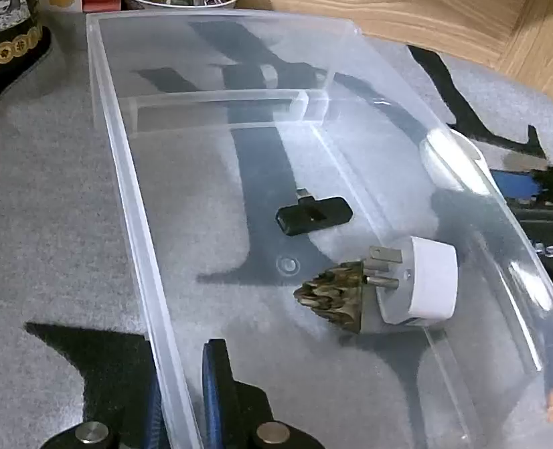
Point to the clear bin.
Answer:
[118,138]

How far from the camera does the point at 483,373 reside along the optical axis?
20.0cm

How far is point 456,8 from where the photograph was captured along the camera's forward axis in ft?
1.483

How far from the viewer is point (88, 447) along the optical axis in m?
0.064

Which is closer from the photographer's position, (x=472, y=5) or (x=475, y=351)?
(x=475, y=351)

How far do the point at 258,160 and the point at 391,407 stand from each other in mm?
157

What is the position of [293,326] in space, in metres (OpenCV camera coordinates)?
(0.009, 0.047, 0.187)

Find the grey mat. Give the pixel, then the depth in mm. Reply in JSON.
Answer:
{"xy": [23, 251], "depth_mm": 170}

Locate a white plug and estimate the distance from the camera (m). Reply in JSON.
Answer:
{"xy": [417, 286], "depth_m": 0.179}

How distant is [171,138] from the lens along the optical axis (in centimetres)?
23.9

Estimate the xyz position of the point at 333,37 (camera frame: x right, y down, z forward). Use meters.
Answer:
(0.041, -0.118, 0.244)

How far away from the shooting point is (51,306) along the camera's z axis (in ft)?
0.519

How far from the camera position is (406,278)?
185 mm

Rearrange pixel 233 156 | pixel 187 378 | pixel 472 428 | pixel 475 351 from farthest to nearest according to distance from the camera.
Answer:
pixel 233 156, pixel 475 351, pixel 472 428, pixel 187 378

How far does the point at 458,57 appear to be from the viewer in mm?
513

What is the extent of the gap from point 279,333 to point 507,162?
0.299m

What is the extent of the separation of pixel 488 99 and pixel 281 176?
31.9cm

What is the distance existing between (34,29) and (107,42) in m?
0.072

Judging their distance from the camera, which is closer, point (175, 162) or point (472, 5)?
point (175, 162)

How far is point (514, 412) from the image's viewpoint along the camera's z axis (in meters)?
0.190

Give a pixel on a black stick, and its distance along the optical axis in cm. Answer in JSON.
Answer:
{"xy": [314, 214], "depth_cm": 22.3}
